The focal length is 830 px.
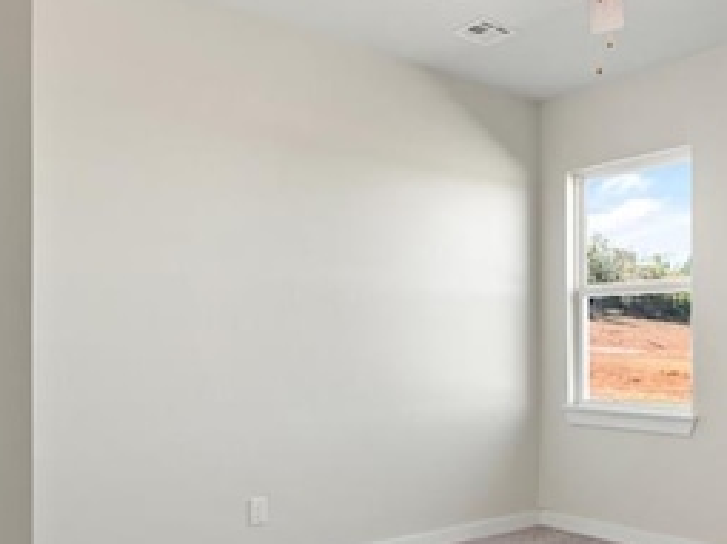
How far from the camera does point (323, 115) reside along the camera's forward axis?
13.5 ft

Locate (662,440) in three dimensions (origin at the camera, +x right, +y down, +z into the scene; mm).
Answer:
(1559, 872, 4043)

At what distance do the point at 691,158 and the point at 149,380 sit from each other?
2.77m

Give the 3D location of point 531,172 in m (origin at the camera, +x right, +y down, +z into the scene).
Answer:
(1.02, -0.58, 4.89)

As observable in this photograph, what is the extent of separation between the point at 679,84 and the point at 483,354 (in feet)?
5.75

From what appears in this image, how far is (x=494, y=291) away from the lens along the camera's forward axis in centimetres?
465

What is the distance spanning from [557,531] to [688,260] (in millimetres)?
1707

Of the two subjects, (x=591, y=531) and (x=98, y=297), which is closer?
(x=98, y=297)

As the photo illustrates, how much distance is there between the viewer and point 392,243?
14.0 ft

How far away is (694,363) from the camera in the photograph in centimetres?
395

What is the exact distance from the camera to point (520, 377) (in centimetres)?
472

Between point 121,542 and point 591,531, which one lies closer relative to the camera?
point 121,542

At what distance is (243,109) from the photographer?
389 cm

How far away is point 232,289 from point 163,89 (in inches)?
33.9

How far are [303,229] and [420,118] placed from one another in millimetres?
945

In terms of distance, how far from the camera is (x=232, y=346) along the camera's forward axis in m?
3.77

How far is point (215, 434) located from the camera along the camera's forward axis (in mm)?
3685

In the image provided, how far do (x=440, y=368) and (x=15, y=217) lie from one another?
3.05m

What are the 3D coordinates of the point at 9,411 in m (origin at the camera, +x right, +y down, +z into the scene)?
(-0.61, 0.26, 1.56)

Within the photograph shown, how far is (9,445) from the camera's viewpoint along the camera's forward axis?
1554 mm

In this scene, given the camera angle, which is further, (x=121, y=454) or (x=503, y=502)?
(x=503, y=502)
